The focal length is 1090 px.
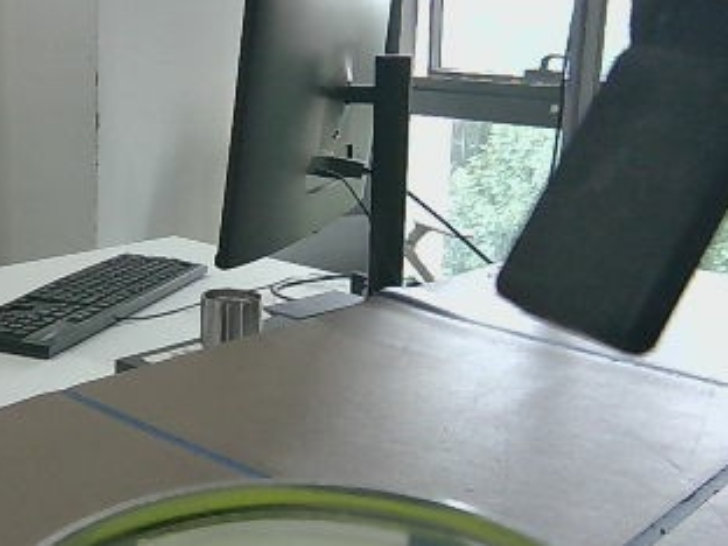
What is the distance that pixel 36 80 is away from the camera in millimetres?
2434

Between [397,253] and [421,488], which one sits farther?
[397,253]

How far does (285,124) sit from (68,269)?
1.923ft

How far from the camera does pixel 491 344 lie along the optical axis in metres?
0.974

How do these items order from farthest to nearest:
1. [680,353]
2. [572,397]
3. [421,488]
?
[680,353]
[572,397]
[421,488]

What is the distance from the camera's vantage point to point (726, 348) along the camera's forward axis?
3.330ft

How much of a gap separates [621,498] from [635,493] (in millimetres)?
11

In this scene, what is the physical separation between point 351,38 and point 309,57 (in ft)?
0.476

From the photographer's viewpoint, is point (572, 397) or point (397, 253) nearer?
point (572, 397)

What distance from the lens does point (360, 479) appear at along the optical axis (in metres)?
0.671

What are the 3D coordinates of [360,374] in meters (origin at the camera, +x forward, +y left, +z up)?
(0.869, 0.003, -0.080)

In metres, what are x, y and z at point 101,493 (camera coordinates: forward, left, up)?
(0.620, 0.152, -0.129)

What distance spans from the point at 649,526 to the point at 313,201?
665mm

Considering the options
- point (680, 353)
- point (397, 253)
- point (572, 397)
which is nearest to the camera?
point (572, 397)

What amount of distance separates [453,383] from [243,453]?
0.222m

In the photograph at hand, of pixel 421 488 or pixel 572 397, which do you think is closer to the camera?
pixel 421 488

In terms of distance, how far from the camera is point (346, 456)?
2.311 feet

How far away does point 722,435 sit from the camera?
79.6 cm

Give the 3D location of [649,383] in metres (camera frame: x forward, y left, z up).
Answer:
(0.895, -0.222, -0.087)

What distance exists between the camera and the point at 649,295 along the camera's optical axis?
0.212 meters

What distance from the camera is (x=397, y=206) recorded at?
1227 millimetres

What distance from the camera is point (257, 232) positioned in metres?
1.087

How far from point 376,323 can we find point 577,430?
276 millimetres
